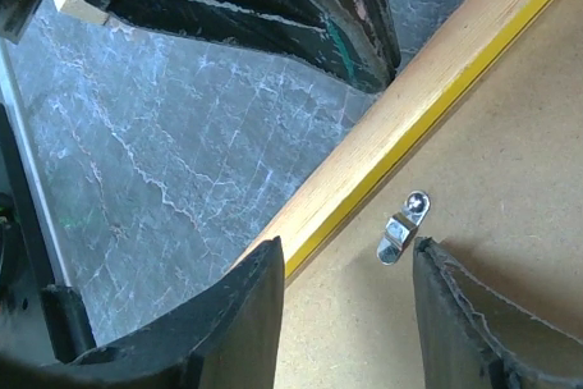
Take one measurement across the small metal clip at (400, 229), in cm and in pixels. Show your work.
Real size ≈ 2.4 cm
Opposite edges: (382, 262), (421, 192)
Apparent size = √((421 − 382)² + (262 − 192)²) = 80 px
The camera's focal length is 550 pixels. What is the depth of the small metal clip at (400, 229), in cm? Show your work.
Distance = focal length × real size ÷ apparent size = 550 × 2.4 ÷ 80 = 16.5 cm
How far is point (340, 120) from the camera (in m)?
0.191
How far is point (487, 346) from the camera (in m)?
0.077
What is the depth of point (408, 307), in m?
0.156
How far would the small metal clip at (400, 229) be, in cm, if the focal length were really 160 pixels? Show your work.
Distance = focal length × real size ÷ apparent size = 160 × 2.4 ÷ 80 = 4.8 cm
